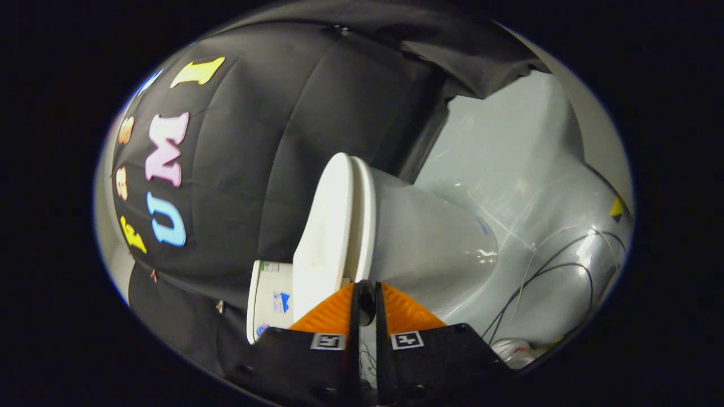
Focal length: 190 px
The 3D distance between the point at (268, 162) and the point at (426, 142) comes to 66.3 centimetres.
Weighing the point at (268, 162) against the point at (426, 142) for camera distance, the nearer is the point at (268, 162).
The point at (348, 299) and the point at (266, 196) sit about 68.9 centimetres from each other.
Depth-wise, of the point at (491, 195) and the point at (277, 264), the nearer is the point at (491, 195).
